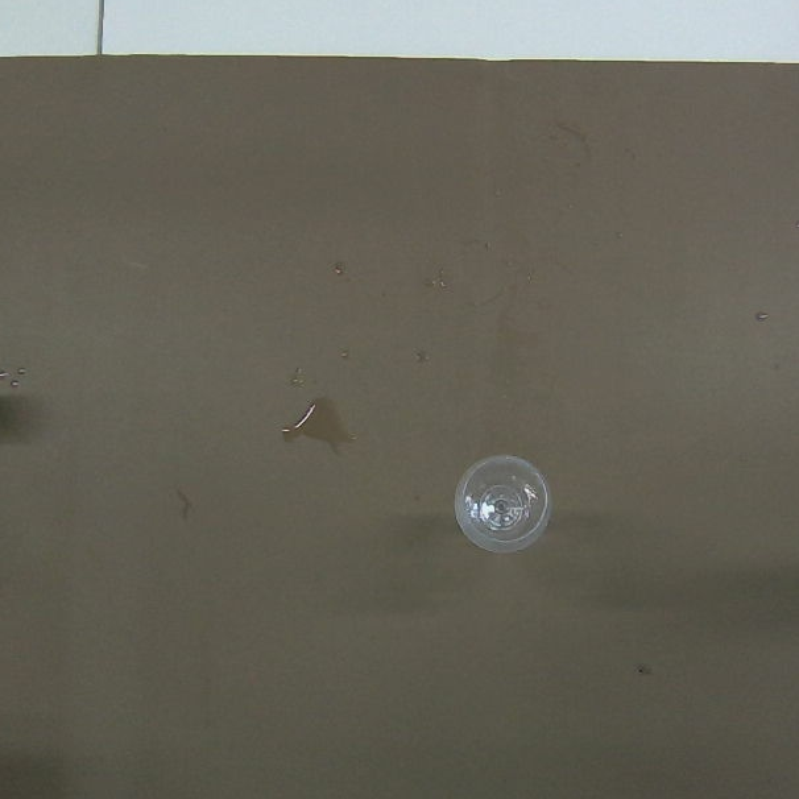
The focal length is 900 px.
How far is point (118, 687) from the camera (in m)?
0.83
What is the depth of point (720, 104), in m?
0.89
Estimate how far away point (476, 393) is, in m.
0.86
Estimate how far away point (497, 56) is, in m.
0.90
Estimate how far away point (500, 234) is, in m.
0.88
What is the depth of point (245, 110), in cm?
89.0
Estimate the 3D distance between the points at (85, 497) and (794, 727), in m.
0.69
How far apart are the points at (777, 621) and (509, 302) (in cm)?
39.2
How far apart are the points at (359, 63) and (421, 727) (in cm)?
64.3
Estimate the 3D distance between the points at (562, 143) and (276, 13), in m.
0.32
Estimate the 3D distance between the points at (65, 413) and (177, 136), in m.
0.29
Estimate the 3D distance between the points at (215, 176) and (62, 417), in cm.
27.6
